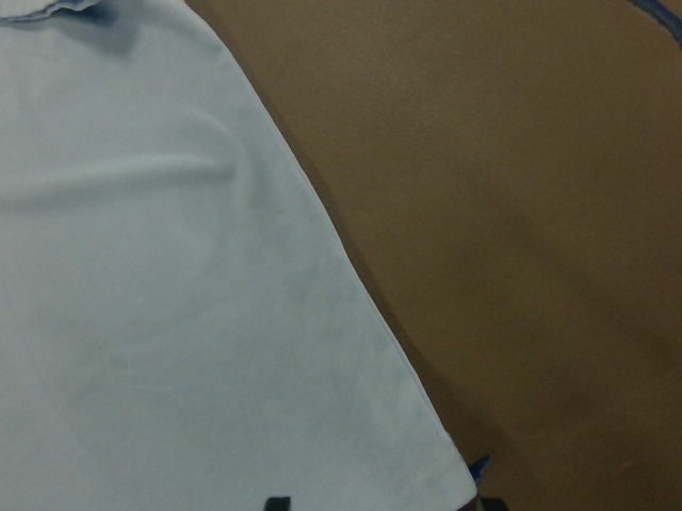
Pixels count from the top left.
1. Report the depth value at the spot at pixel (178,485).
23.6 centimetres
2. depth from camera for the spot at pixel (536,452)
19.6 centimetres
3. I need to know which is nearer the camera, the spot at pixel (321,406) or the spot at pixel (171,306).
the spot at pixel (321,406)
4. Work out whether the spot at pixel (135,65) or the spot at pixel (301,99) is the more distant one.
the spot at pixel (135,65)
5. The spot at pixel (285,268) is less than 47 centimetres from camera, true?
yes
